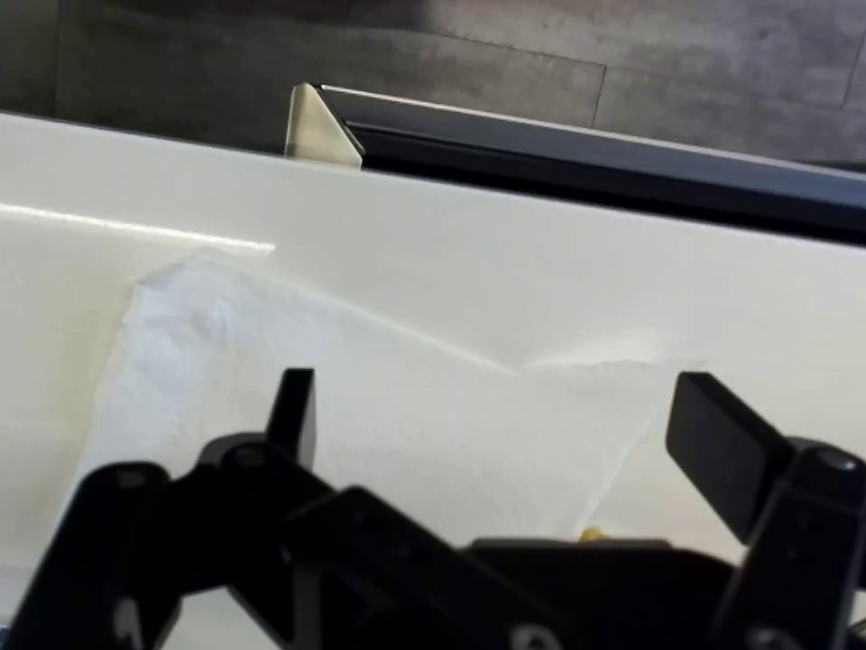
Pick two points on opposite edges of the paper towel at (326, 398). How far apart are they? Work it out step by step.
True span: about 29.3 cm
Opposite edges: (110, 359), (626, 453)
Span in pixels = sqrt((626 - 110)^2 + (453 - 359)^2) = 524 px
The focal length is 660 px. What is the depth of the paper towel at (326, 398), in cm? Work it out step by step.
Depth = focal length * true span / span in pixels = 660 * 29.3 / 524 = 36.9 cm
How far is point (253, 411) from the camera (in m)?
0.36
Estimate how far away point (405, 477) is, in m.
0.38
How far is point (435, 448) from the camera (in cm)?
37.3
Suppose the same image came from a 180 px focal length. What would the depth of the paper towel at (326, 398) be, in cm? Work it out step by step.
Depth = focal length * true span / span in pixels = 180 * 29.3 / 524 = 10.1 cm
